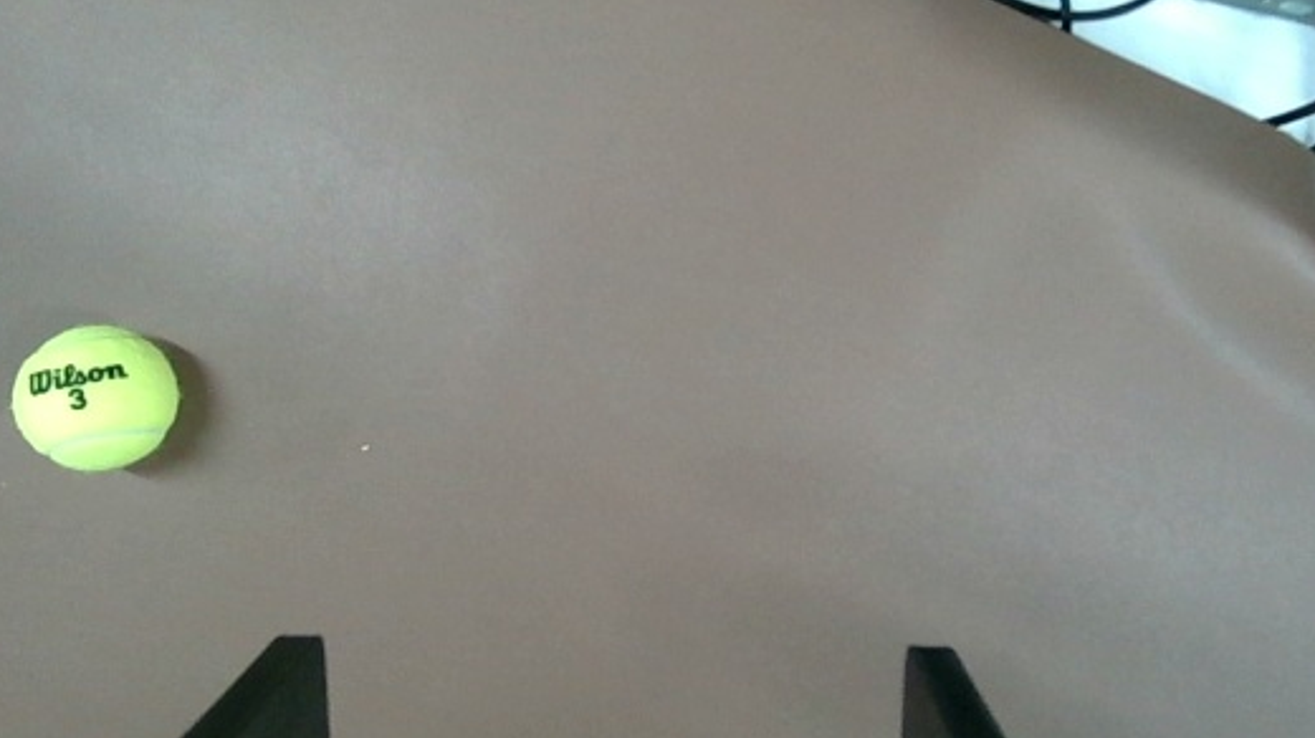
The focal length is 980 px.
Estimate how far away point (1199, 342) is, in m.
0.53
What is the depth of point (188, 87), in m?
0.50
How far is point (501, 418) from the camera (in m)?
0.51
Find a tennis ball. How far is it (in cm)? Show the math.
Position in the image: (94, 393)
Endpoints: (96, 327), (96, 471)
Span in the image = 471 - 327 = 144 px
Real span ~ 6.7 cm
Depth = focal length * real span / span in the image = 980 * 6.7 / 144 = 45.6 cm
